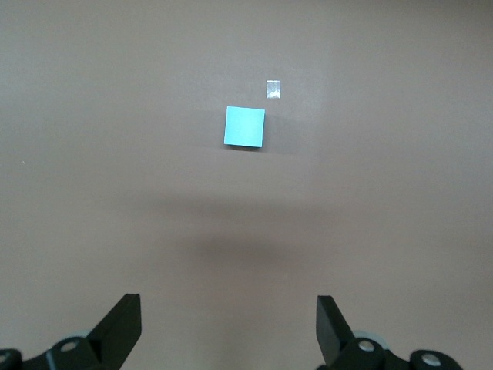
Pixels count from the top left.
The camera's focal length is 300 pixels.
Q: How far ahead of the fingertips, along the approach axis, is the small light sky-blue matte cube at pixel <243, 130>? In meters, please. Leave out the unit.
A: 0.338
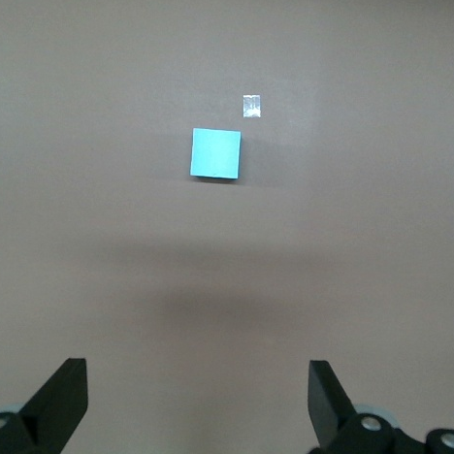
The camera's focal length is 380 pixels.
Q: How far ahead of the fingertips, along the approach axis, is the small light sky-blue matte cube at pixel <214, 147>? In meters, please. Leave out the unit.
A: 0.341
